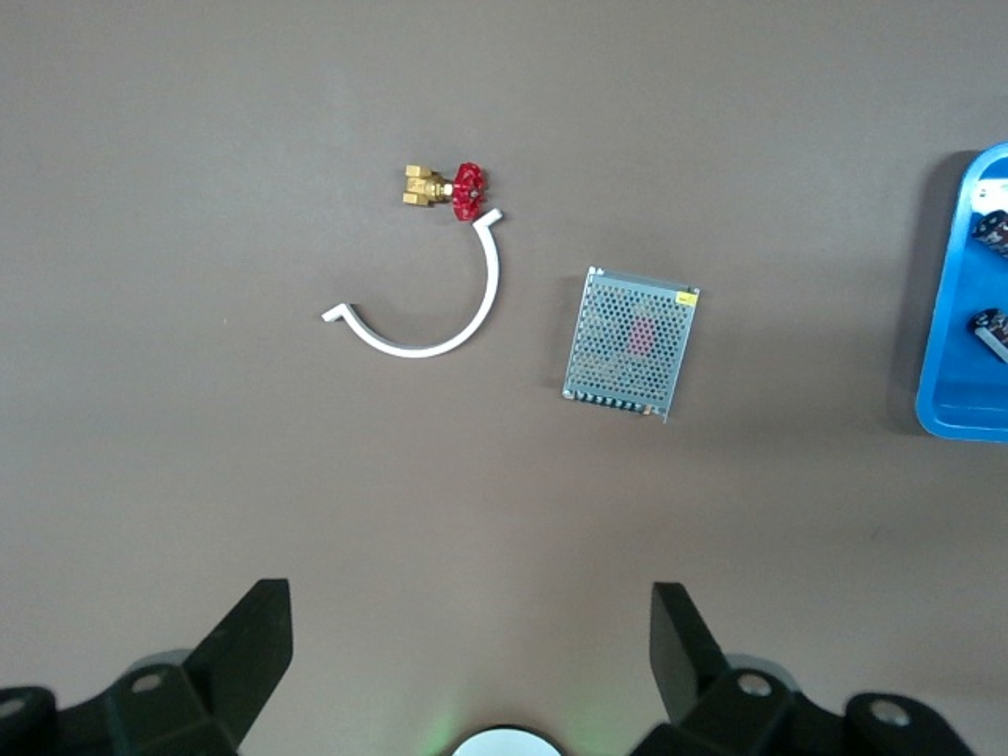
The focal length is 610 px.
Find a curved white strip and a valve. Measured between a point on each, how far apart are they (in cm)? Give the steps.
Curved white strip: at (344, 311), depth ≈ 59.2 cm
Valve: at (429, 188), depth ≈ 55.8 cm
Difference across the image ≈ 13.9 cm
Depth difference = 59.2 - 55.8 = 3.4 cm
Distance = sqrt(difference across the image^2 + depth difference^2) = sqrt(13.9^2 + 3.4^2) = 14.3 cm
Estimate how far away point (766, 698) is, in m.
0.10
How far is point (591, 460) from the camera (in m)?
0.63
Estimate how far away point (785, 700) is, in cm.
10.1
